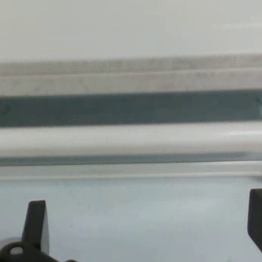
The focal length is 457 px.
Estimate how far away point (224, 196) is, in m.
0.604
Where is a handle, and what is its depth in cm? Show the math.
Position in the image: (73, 137)
Edges: (79, 126), (80, 156)
Size in the image = sqrt((80 - 79)^2 + (156 - 126)^2) = 30 px
True size: about 2.1 cm
Distance = focal length * true size / size in the image = 457 * 2.1 / 30 = 32.0 cm
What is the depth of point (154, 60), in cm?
31.1
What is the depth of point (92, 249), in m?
0.592
